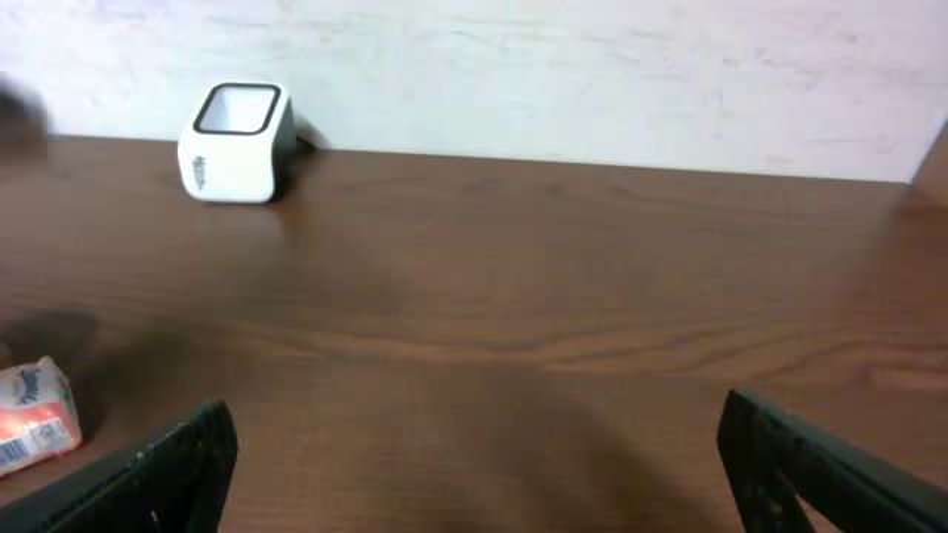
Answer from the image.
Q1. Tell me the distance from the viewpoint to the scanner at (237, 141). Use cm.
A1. Around 43.6 cm

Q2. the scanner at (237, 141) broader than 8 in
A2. Nope

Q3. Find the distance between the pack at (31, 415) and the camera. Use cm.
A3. Around 23.5 cm

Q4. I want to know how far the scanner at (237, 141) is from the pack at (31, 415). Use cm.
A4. Around 27.4 cm

